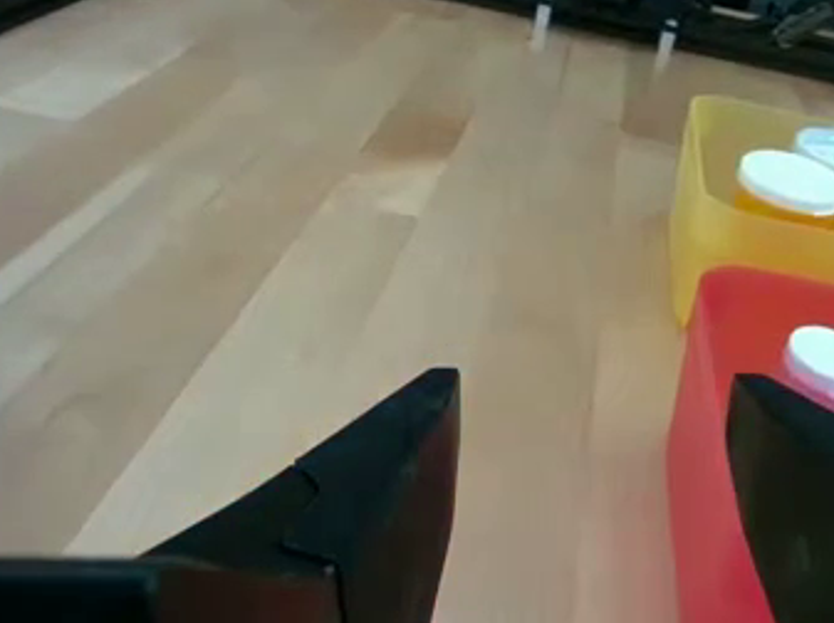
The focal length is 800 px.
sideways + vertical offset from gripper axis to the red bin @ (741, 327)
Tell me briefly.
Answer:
Shift 2.5 in to the right and 2.2 in down.
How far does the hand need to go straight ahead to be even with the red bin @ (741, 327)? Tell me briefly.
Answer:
Something like 6.3 in.
